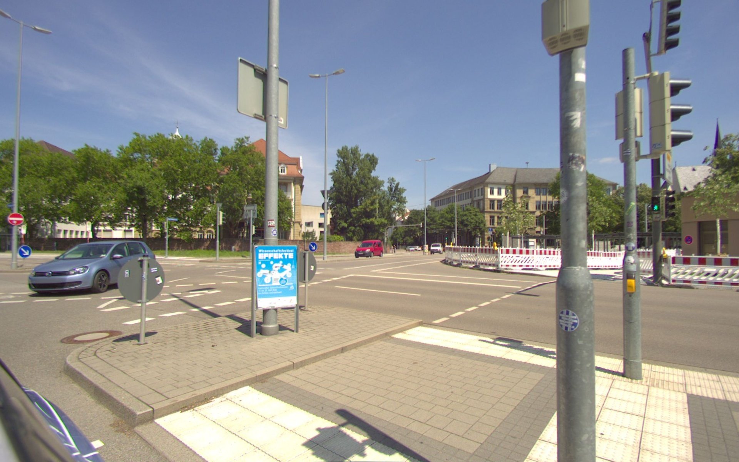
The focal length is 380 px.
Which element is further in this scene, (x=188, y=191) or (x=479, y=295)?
(x=188, y=191)

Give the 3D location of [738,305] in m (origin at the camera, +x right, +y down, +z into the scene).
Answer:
(8.28, 1.63, 8.49)

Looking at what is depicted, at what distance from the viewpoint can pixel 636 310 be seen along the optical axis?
25.9 ft

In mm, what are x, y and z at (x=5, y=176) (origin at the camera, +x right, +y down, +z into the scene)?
(-55293, -7926, 59355)

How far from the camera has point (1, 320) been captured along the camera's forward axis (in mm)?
7251

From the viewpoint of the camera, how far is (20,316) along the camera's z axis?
7696 millimetres

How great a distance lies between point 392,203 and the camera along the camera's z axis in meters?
76.6

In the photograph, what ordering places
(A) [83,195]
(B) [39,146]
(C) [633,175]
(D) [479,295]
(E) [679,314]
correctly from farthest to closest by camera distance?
(B) [39,146], (A) [83,195], (D) [479,295], (E) [679,314], (C) [633,175]

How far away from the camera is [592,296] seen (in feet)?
32.4

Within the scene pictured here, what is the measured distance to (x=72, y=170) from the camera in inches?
2349

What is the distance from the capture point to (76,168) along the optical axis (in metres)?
60.5

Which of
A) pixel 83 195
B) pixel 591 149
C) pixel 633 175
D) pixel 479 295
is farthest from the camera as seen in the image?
pixel 83 195

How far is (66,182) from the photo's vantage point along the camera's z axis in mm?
58015

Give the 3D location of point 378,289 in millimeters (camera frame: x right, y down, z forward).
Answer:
(428, 1716, 11294)

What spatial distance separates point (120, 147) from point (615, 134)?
69171mm

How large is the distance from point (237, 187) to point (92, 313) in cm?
5313

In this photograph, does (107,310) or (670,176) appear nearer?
(107,310)

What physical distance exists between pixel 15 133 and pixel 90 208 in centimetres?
4963

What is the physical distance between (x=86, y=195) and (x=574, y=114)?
70405mm

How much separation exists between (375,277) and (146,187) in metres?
39.1

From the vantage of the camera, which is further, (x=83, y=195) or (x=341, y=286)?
(x=83, y=195)

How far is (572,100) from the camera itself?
5.87ft

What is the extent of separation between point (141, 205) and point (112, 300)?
4192cm
